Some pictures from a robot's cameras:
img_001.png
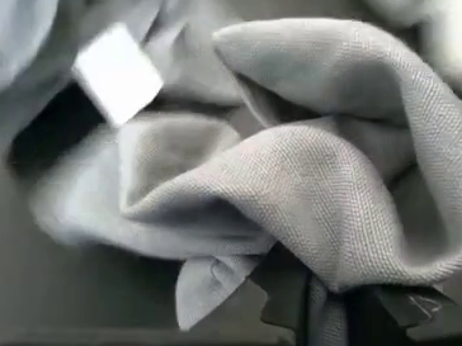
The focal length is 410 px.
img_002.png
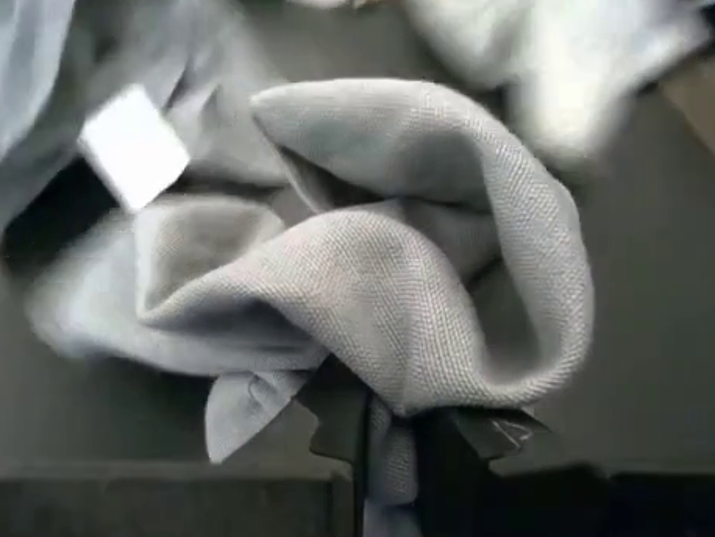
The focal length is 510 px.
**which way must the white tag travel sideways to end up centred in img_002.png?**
Right

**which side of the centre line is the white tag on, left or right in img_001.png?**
Left

